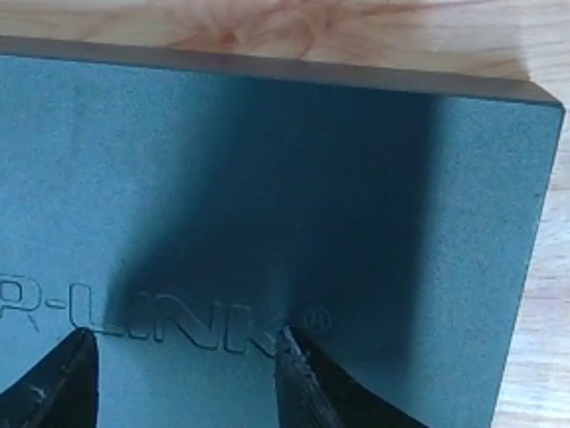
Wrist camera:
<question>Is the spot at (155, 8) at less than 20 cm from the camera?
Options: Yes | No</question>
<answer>Yes</answer>
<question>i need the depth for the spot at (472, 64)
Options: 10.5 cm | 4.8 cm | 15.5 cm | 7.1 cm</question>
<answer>15.5 cm</answer>
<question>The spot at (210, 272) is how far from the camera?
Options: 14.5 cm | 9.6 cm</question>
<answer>14.5 cm</answer>
